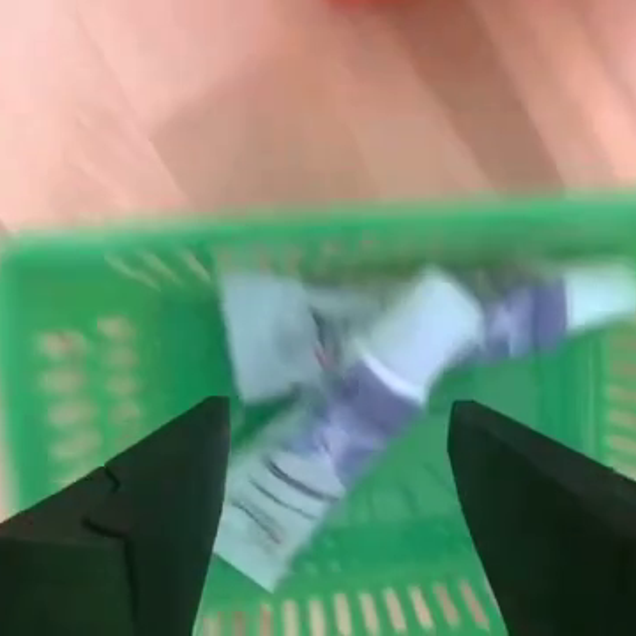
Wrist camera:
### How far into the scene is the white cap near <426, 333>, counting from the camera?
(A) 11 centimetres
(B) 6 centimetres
A

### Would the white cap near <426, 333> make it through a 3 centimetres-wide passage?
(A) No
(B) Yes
B

